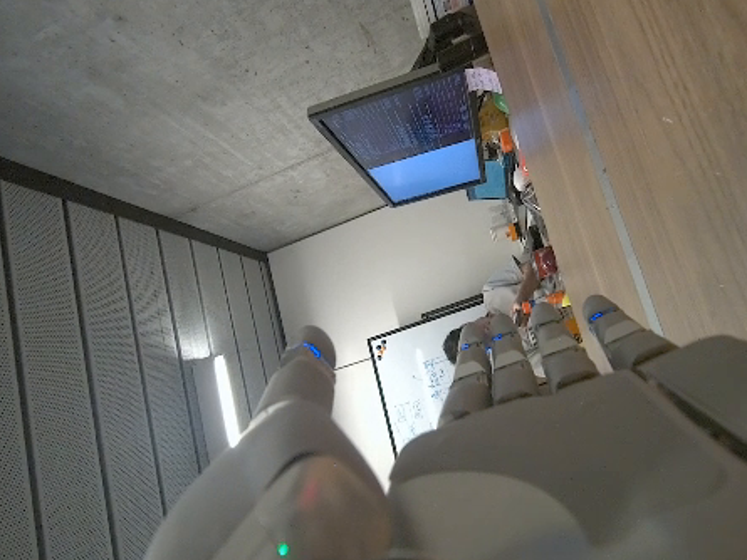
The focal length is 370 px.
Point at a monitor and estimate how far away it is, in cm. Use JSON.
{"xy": [397, 124], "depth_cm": 92.9}
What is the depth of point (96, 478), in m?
1.278
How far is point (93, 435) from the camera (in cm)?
130.6
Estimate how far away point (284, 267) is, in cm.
259.7
